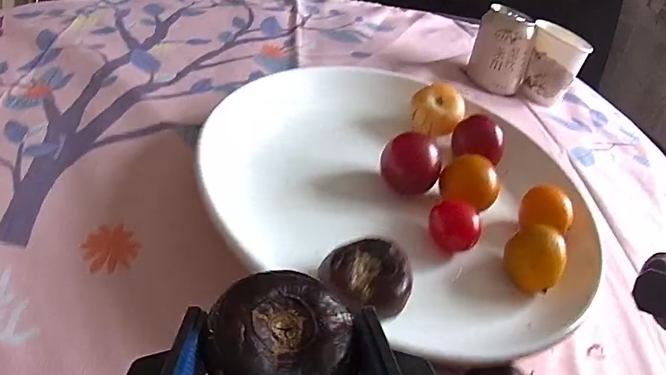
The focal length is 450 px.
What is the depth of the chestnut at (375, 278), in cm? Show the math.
Actual span ≈ 4.0 cm
Opposite edges: (342, 246), (404, 307)
Span in the image = √((404 − 342)² + (307 − 246)²) = 87 px
Distance = focal length × actual span ÷ span in the image = 450 × 4.0 ÷ 87 = 20.7 cm
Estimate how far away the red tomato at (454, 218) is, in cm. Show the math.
Actual span ≈ 2.8 cm
Opposite edges: (454, 200), (454, 252)
Span in the image = 252 − 200 = 52 px
Distance = focal length × actual span ÷ span in the image = 450 × 2.8 ÷ 52 = 24.2 cm
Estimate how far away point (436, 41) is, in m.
0.526
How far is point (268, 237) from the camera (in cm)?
22.9
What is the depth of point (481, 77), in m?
0.438
